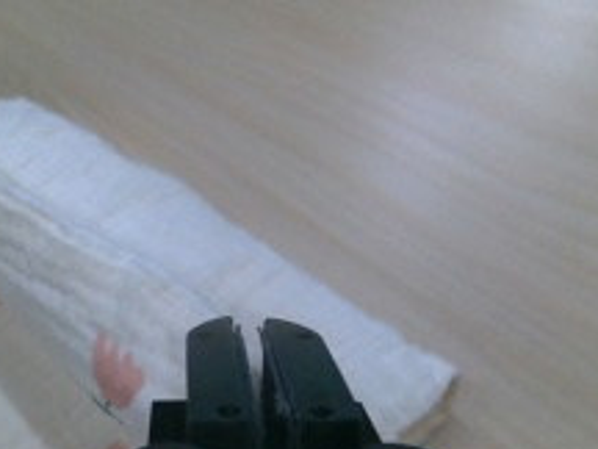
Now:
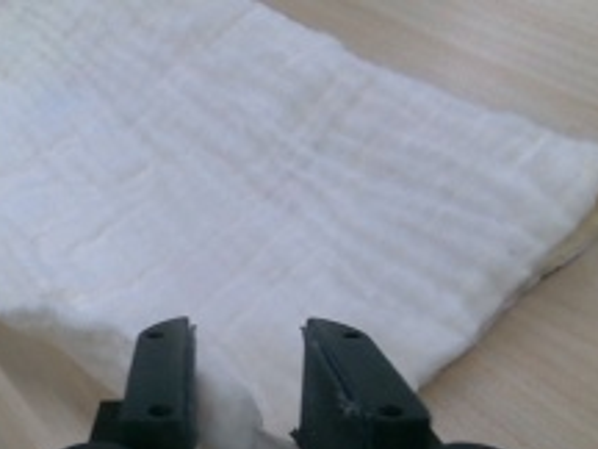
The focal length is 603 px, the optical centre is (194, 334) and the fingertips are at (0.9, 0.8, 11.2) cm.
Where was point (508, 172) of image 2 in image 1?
[385, 358]
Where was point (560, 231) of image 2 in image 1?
[420, 410]
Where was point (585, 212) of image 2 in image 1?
[437, 400]
